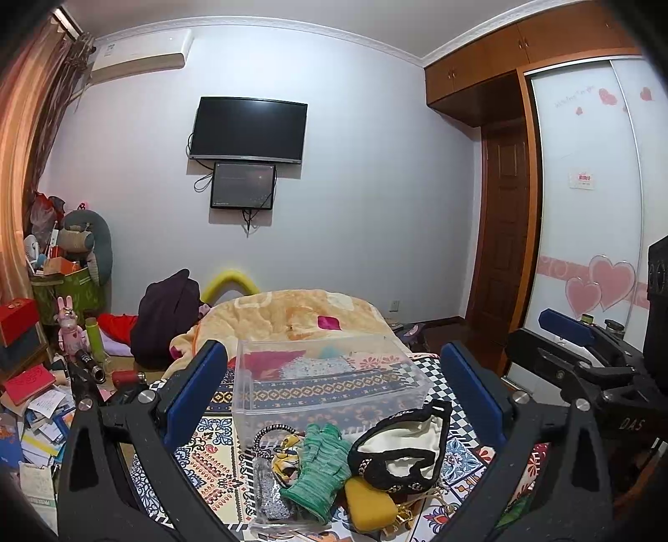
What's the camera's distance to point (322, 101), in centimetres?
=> 154.7
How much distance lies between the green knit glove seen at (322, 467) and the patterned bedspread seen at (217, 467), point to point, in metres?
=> 0.132
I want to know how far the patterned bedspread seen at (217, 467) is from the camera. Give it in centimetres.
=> 21.0
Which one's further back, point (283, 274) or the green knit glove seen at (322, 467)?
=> point (283, 274)
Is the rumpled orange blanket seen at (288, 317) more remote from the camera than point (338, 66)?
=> No
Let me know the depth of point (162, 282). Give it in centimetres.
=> 92.4
